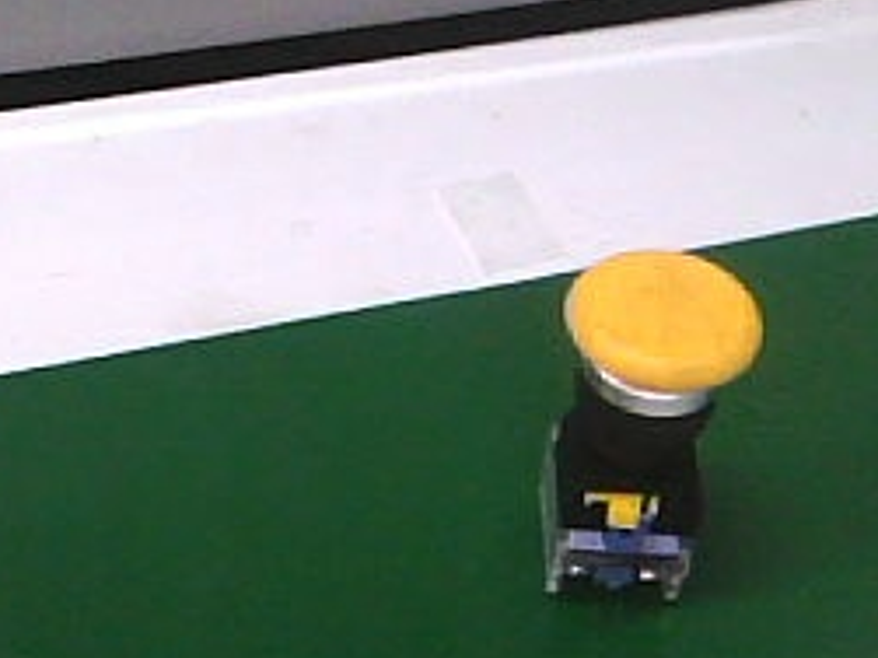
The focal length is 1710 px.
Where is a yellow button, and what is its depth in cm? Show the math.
Position in the image: (659, 316)
Opposite edges: (568, 322), (760, 322)
Apparent span = 760 - 568 = 192 px
True span ~ 3.7 cm
Distance = focal length * true span / apparent span = 1710 * 3.7 / 192 = 33.0 cm
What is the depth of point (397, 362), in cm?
43.1
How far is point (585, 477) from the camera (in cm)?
36.0
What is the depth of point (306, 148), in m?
0.60
